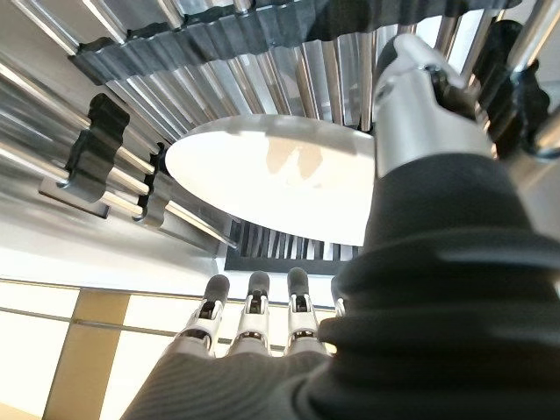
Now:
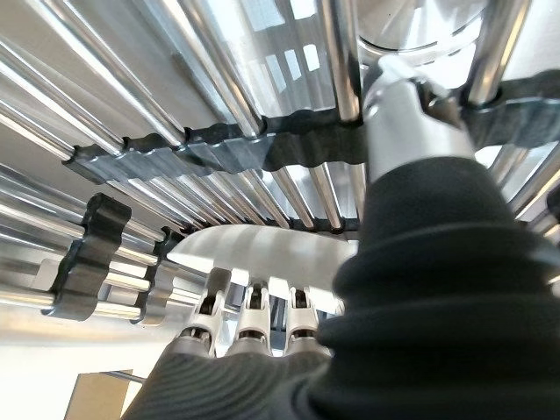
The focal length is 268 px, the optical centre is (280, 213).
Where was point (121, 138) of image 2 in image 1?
[125, 29]
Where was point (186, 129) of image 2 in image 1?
[185, 15]
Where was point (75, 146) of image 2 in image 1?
[79, 44]
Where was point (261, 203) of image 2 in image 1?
[248, 105]
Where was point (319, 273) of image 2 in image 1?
[299, 134]
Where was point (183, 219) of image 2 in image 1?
[175, 133]
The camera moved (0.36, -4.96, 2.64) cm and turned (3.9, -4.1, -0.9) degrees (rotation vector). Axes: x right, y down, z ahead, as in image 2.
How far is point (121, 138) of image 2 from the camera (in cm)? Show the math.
Same point in image 1: (125, 29)
Lens distortion: small
With the camera's turn undone = (125, 29) rotated by (-3.9, 4.1, 0.9) degrees = (158, 59)
Parallax in y = 59 - 138 = -79 px
Pixels from centre = 59 - 213 = -154 px
Depth = (focal length * move down - pixels from centre * move ahead) / parallax = (268 * (-4.96) - (-154) * 2.64) / (-79) = (-1329.28 - (-406.56)) / (-79) = -922.72 / (-79) = 11.7 cm
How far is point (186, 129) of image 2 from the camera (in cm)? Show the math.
Same point in image 1: (185, 15)
Lens distortion: small
With the camera's turn undone = (185, 15) rotated by (-3.9, 4.1, 0.9) degrees = (213, 44)
Parallax in y = 44 - 129 = -85 px
Pixels from centre = 44 - 213 = -169 px
Depth = (focal length * move down - pixels from centre * move ahead) / parallax = (268 * (-4.96) - (-169) * 2.64) / (-85) = (-1329.28 - (-446.16)) / (-85) = -883.12 / (-85) = 10.4 cm
